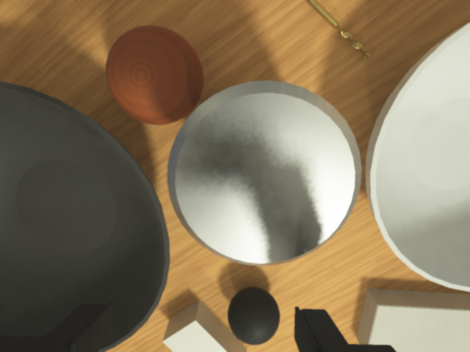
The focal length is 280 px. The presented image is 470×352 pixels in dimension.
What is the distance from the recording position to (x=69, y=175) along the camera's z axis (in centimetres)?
21.5

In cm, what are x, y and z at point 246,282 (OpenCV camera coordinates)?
(0.9, 9.3, 24.5)

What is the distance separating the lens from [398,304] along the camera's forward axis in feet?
0.744

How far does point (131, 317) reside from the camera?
0.200 m

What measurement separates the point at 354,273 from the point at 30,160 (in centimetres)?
27.8

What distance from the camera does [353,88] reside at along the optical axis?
196mm

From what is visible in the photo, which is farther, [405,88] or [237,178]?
[405,88]

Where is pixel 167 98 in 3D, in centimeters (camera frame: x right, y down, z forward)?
(-3.6, -4.2, 15.1)

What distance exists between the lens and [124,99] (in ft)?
0.500

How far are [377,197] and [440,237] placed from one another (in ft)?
0.210

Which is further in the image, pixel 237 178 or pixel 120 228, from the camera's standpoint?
pixel 120 228

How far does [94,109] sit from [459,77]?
0.255m

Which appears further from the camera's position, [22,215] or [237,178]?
[22,215]

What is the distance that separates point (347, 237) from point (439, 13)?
0.557ft

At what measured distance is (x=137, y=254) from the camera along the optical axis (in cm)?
21.9

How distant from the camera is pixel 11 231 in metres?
0.228

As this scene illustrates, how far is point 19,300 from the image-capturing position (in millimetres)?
222
